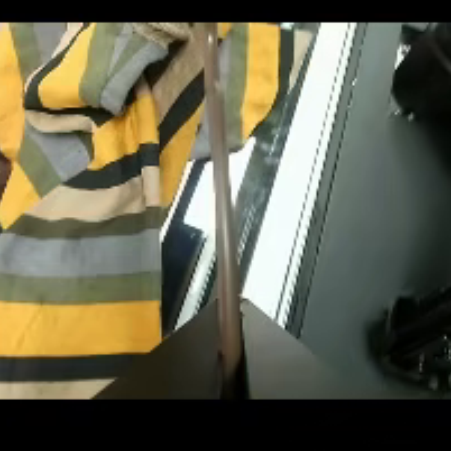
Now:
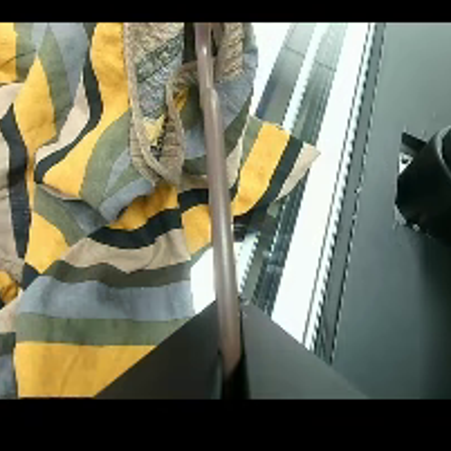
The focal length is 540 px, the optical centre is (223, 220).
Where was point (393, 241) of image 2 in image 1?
[388, 130]
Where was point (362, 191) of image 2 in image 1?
[357, 83]
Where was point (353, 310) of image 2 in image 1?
[345, 194]
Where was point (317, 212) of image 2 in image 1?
[313, 104]
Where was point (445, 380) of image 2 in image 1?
[432, 254]
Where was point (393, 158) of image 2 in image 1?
[391, 49]
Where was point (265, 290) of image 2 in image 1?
[261, 178]
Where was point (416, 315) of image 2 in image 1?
[407, 197]
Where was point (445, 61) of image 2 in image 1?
out of view
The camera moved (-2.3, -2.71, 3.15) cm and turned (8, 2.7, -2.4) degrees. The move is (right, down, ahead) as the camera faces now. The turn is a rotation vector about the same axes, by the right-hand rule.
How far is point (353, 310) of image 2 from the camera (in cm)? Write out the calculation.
Match in image 1: (345, 194)
Lens distortion: small
With the camera's turn undone = (345, 194) rotated by (-8, -2.7, 2.4) degrees = (318, 274)
Disparity in y = 274 - 310 = -36 px
Pixels from centre = 274 - 220 = 54 px
Depth = (focal length × move down - pixels from centre × move ahead) / disparity = (540 × (-2.71) - 54 × 3.15) / (-36) = (-1463.4 - 170.1) / (-36) = -1633.5 / (-36) = 45.4 cm
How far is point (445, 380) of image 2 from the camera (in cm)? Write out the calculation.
Match in image 1: (432, 254)
Lens distortion: small
With the camera's turn undone = (432, 254) rotated by (-8, -2.7, 2.4) degrees = (404, 338)
Disparity in y = 338 - 380 = -42 px
Pixels from centre = 338 - 220 = 118 px
Depth = (focal length × move down - pixels from centre × move ahead) / disparity = (540 × (-2.71) - 118 × 3.15) / (-42) = (-1463.4 - 371.7) / (-42) = -1835.1 / (-42) = 43.7 cm
